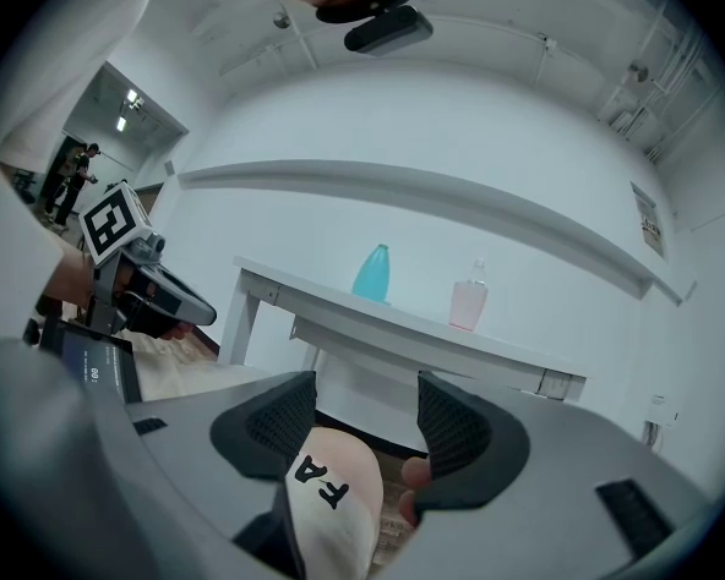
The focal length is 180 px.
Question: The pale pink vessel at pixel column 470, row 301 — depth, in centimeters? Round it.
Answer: 36 cm

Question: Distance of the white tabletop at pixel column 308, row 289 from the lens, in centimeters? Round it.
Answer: 32 cm

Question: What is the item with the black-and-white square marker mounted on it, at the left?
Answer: A handheld gripper device

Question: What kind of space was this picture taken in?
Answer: A plain indoor room with white walls

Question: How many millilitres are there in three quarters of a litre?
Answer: There are 750 millilitres in three quarters of a litre.

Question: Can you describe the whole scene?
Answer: A gripper's dark, textured jaws are open in the foreground, facing a white table against a white wall. A blue bottle and a clear pinkish bottle stand on the table. On the left, a hand holds another device with a square marker, and a person stands in the background beyond an opening.

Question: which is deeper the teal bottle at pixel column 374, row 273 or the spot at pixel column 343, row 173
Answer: the spot at pixel column 343, row 173

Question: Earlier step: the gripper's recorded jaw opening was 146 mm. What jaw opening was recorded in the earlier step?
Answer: The recorded jaw opening was 146 mm.

